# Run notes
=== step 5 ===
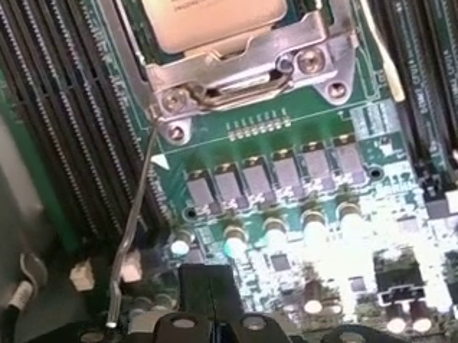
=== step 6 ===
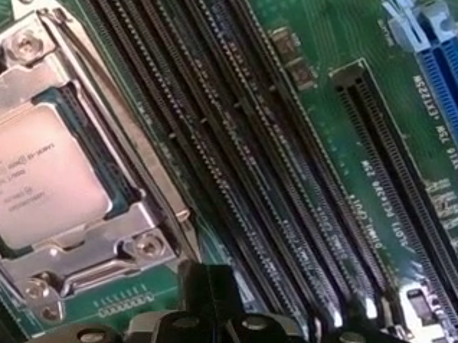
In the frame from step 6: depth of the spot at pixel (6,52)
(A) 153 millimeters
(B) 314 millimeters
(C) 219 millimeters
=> (A) 153 millimeters
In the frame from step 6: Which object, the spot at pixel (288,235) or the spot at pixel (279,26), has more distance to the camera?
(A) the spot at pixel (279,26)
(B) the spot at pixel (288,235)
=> (B) the spot at pixel (288,235)
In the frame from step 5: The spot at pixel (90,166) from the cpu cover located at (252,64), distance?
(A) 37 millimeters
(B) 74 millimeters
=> (B) 74 millimeters
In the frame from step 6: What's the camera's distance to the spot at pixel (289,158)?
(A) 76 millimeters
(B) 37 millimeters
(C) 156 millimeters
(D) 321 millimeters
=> (C) 156 millimeters
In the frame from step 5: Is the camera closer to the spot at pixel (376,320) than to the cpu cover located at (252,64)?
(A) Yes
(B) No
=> (B) No
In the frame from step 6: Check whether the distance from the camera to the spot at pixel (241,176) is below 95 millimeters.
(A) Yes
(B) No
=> (B) No
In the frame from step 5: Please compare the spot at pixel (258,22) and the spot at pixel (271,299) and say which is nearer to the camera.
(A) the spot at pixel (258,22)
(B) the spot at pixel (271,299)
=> (A) the spot at pixel (258,22)
